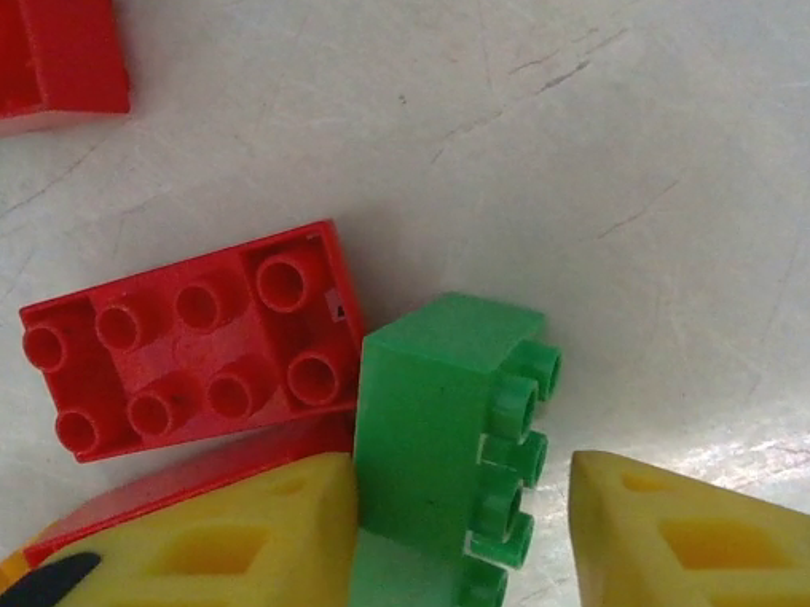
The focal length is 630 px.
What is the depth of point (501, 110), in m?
0.110
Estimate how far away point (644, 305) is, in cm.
11.1
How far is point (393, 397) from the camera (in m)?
0.088
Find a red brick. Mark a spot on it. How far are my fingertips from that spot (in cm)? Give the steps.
Where the fingertips would meet: at (462, 485), depth ≈ 9.3 cm
Red brick: at (195, 357), depth ≈ 11.0 cm
Forward = object depth − fingertip depth = 11.0 − 9.3 = 1.7 cm
Right of the fingertips ≈ -4.7 cm
Down from the fingertips ≈ -1.6 cm
Distance = √(forward² + right² + down²) = √(1.7² + (-4.7)² + (-1.6)²) = 5.2 cm
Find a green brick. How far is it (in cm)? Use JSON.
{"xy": [434, 438], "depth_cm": 8.7}
